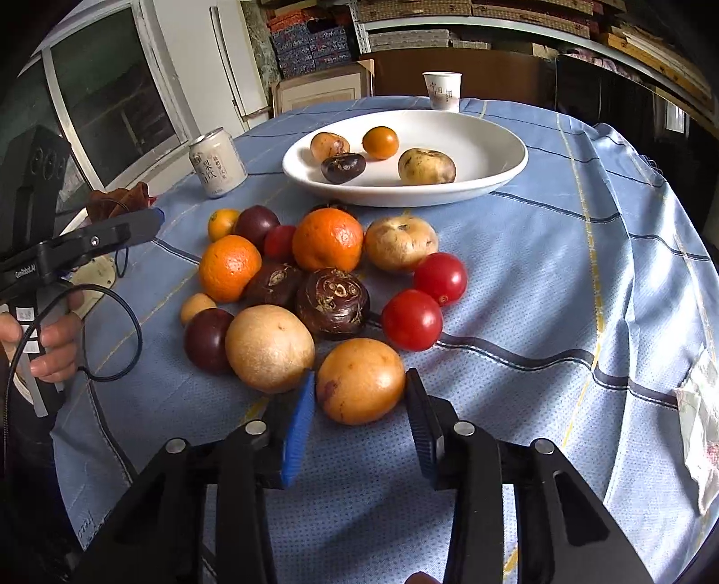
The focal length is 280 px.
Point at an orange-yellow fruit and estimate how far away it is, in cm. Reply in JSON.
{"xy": [360, 382], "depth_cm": 10.7}
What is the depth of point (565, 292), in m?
0.142
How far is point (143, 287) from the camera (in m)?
0.232
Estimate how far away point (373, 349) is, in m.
0.116
